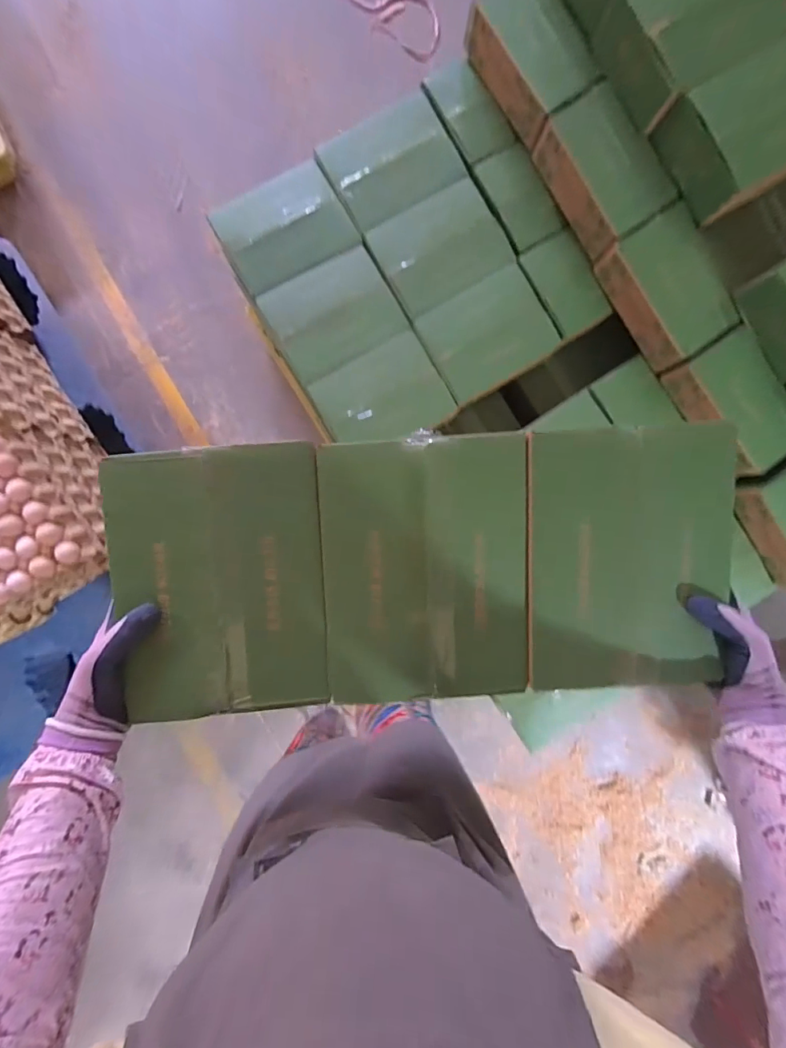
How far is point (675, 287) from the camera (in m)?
0.858
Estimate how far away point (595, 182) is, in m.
0.856
